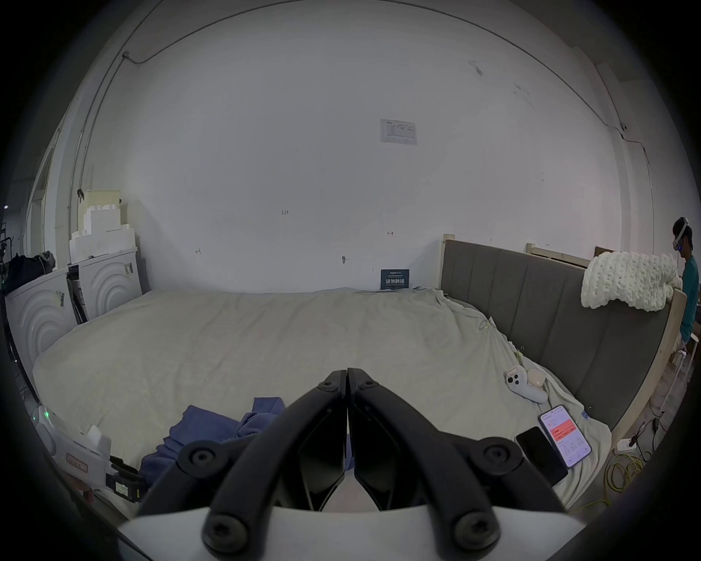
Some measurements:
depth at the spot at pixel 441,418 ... 34.3 cm
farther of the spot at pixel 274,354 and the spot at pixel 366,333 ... The spot at pixel 366,333
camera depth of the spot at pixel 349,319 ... 80.9 cm
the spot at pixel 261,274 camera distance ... 119.9 cm
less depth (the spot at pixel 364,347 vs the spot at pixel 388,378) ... The spot at pixel 388,378
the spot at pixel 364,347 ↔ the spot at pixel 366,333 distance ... 8.6 cm
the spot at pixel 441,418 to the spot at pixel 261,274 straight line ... 117.6 cm
